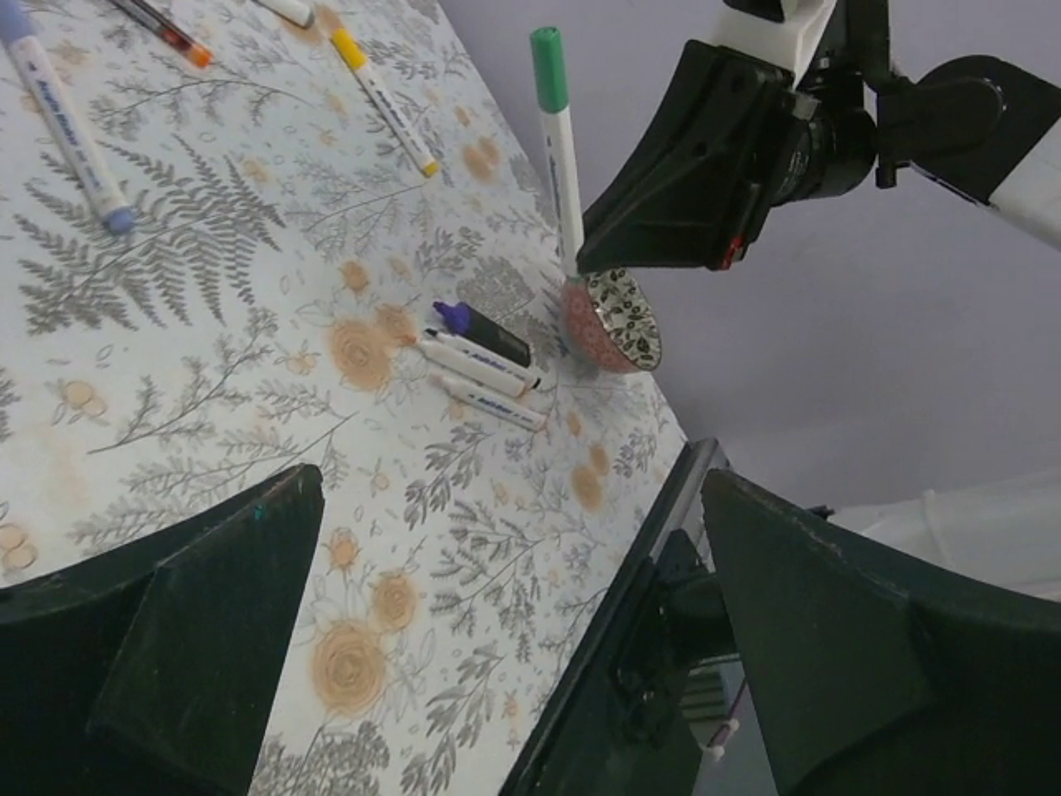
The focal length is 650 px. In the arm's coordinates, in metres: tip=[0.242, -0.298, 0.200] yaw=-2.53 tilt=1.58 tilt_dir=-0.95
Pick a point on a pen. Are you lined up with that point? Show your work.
Pen: pixel (27, 53)
Spot straight below the gripper: (156, 654)
Error right in the picture ≈ -0.150 m
Error up in the picture ≈ 0.220 m
Picture right, in the arm's axes = (cos(yaw), sin(yaw)) = (cos(-2.53), sin(-2.53)) = (-0.819, -0.574)
Picture up, in the arm's axes = (-sin(yaw), cos(yaw)) = (0.574, -0.819)
Move = error right × picture right + error up × picture up = -0.150 × (-0.819, -0.574) + 0.220 × (0.574, -0.819) = (0.249, -0.094) m
Target = tip + move = (0.242, -0.298) + (0.249, -0.094) = (0.491, -0.392) m
Length of the move = √(0.249² + (-0.094)²) = 0.266 m
Lined up (within 0.02 m)? 0.266 ≥ 0.02, so no
